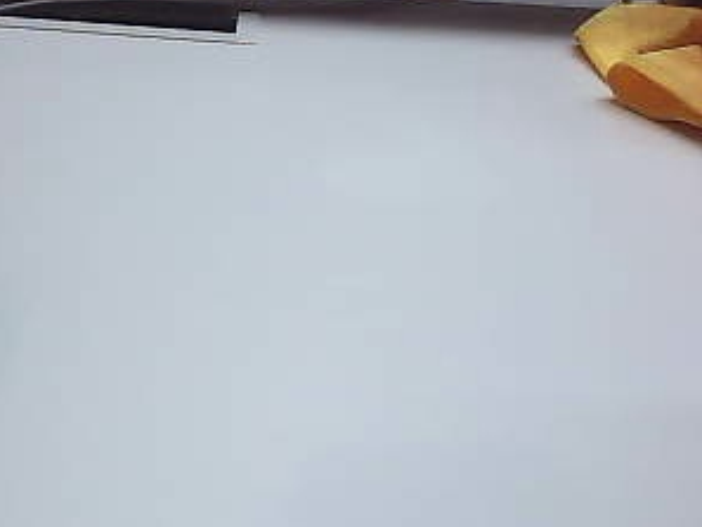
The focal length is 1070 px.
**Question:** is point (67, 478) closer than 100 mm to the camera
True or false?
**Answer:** False.

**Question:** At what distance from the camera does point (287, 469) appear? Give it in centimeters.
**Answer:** 31.9 cm, roughly.

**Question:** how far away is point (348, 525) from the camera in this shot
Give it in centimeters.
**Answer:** 29.9 cm from the camera.

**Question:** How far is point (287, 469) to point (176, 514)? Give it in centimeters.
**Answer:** Just about 3.9 cm.

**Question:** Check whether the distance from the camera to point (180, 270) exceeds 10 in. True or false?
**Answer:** True.

